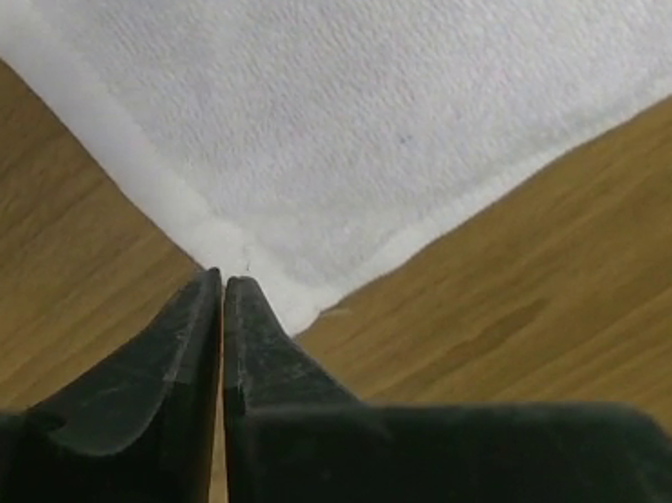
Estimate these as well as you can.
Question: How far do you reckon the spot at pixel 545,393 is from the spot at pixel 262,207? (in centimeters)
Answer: 12.0

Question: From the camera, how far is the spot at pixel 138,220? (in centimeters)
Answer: 18.0

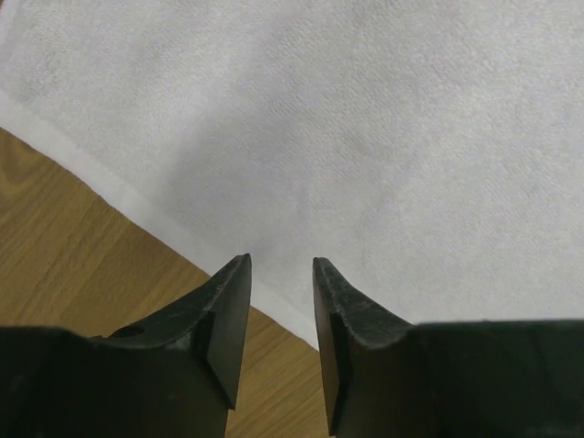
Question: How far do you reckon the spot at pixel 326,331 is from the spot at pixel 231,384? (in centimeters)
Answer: 3.7

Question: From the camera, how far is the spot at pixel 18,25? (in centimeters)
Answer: 15.0

